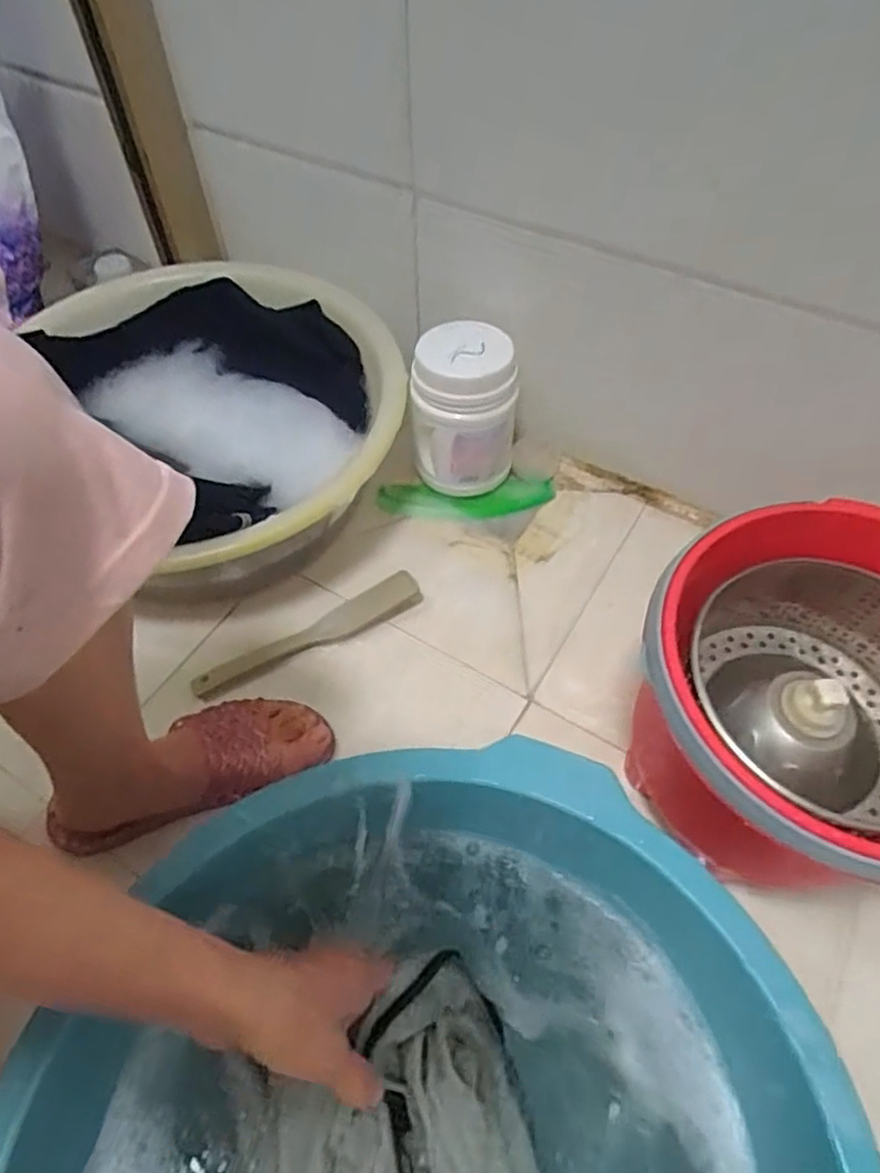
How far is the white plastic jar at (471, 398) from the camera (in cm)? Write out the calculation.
Edges: (464, 320), (464, 497)
Actual size: about 19.1 cm
Size in the image = 497 - 320 = 177 px
Focal length: about 680 px
Depth = focal length * actual size / size in the image = 680 * 19.1 / 177 = 73.4 cm
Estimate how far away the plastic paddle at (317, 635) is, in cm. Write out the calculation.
Edges: (193, 695), (417, 584)
Actual size: about 24.4 cm
Size in the image = sqrt((417 - 193)^2 + (695 - 584)^2) = 250 px
Depth = focal length * actual size / size in the image = 680 * 24.4 / 250 = 66.4 cm
